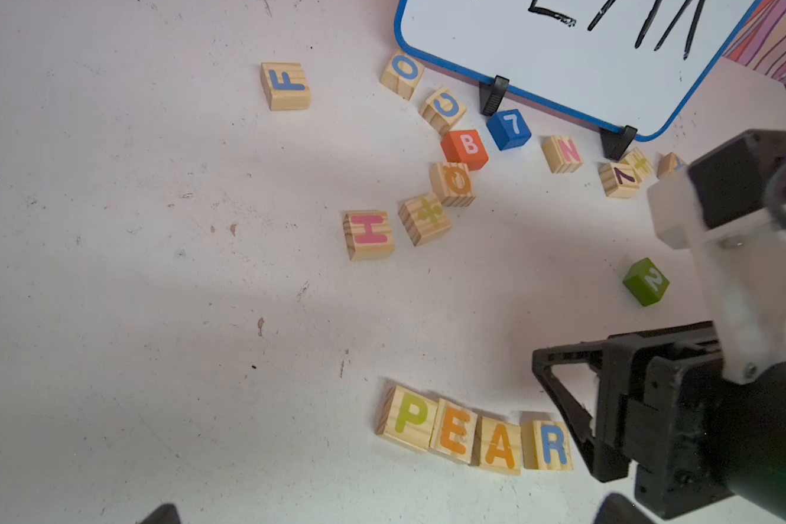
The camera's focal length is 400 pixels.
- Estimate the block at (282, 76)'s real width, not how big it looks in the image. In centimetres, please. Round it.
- 3 centimetres.
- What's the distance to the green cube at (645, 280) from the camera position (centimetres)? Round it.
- 35 centimetres.
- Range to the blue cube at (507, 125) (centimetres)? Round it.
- 36 centimetres.
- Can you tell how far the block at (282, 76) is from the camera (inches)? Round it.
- 11 inches.
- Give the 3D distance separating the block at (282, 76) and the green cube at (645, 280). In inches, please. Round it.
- 13 inches.
